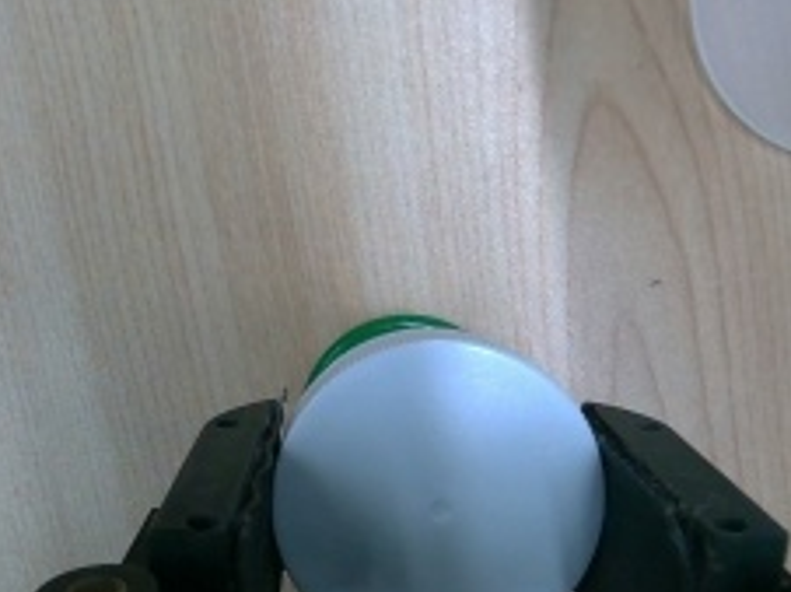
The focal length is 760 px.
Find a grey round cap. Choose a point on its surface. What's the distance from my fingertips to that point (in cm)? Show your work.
Where the fingertips would meet: pixel (422, 457), depth ≈ 11.2 cm
Grey round cap: pixel (435, 516), depth ≈ 8.4 cm
Ahead = object depth - fingertip depth = 8.4 - 11.2 = -2.8 cm
Right of the fingertips ≈ -0.1 cm
Down from the fingertips ≈ 0.5 cm
Distance = √(ahead² + right² + down²) = √((-2.8)² + (-0.1)² + 0.5²) = 2.8 cm
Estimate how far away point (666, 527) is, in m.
0.075
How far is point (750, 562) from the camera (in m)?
0.069
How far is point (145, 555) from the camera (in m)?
0.073
